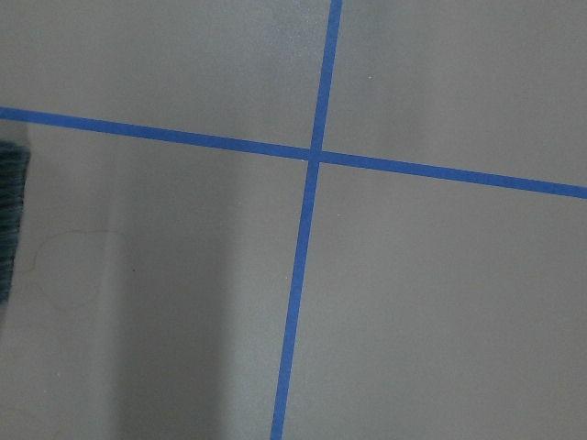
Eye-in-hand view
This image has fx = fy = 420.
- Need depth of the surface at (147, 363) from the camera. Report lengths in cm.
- 37.0cm.
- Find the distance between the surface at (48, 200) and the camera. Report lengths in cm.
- 36.4cm, roughly.
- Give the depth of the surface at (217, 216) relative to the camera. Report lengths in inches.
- Somewhere near 14.5in.
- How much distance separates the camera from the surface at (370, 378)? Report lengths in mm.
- The depth is 375mm.
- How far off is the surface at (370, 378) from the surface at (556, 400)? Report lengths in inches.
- About 6.7in apart.
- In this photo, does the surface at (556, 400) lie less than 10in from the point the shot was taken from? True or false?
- false
